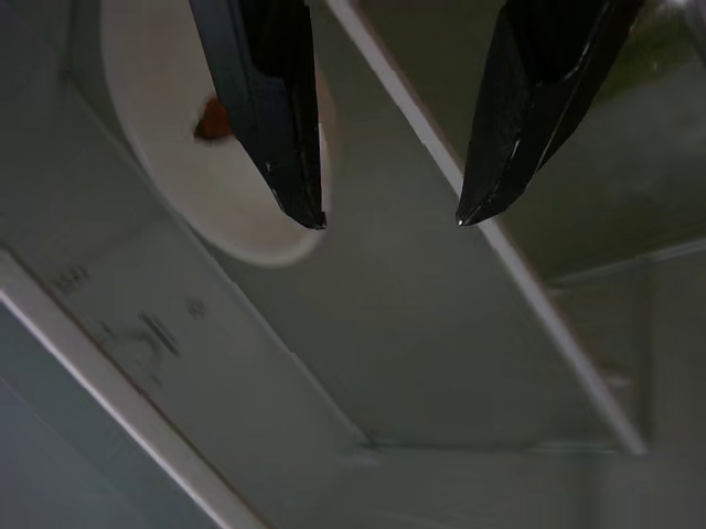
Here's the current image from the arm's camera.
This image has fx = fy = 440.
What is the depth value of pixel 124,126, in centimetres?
26.3 cm
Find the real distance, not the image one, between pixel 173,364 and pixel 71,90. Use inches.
10.1 in
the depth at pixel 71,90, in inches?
14.7 in
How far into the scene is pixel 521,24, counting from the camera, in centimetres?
7.0 cm
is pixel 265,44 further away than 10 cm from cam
no
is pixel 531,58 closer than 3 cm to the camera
no
